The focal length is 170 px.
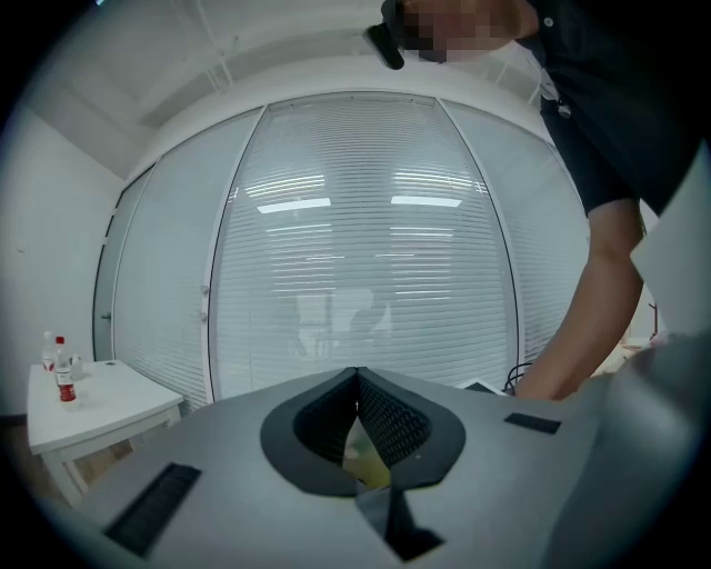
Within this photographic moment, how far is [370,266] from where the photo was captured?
50.8cm

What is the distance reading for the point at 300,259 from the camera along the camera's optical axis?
0.517 metres

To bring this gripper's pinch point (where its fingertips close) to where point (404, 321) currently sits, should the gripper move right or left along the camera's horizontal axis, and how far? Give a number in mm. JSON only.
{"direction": "right", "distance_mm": 135}

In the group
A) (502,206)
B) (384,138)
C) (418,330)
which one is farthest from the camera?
(384,138)

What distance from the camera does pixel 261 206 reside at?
1.822 ft

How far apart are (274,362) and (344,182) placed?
662 millimetres

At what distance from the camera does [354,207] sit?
1.781 feet

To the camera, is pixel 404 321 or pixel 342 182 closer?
pixel 404 321

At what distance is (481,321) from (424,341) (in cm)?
21.1

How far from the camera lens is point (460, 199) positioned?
543 millimetres

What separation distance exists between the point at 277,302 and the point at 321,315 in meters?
0.149

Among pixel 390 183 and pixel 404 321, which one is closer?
pixel 404 321

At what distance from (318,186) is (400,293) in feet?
1.592

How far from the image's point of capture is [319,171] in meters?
0.575

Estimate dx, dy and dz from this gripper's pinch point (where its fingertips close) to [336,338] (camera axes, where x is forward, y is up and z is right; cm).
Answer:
(36.7, -9.7, -6.7)

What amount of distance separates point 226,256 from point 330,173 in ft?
1.640

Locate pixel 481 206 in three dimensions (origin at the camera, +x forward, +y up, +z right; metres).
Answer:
(0.537, 0.320, 0.495)

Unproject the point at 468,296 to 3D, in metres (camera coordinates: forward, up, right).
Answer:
(0.486, -0.030, 0.362)

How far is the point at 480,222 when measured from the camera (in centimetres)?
52.6

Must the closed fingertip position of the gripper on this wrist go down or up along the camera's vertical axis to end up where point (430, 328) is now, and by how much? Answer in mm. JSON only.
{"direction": "down", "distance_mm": 71}

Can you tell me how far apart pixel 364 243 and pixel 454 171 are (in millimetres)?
524

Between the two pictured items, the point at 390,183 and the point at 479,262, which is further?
the point at 390,183

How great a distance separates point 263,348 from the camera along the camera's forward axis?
47.6cm

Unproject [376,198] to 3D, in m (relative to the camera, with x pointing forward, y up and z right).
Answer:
(0.547, 0.311, 0.069)

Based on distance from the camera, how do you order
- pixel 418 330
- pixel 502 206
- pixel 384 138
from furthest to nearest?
1. pixel 384 138
2. pixel 502 206
3. pixel 418 330

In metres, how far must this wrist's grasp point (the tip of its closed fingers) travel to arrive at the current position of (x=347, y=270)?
0.413

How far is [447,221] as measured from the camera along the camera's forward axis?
528mm
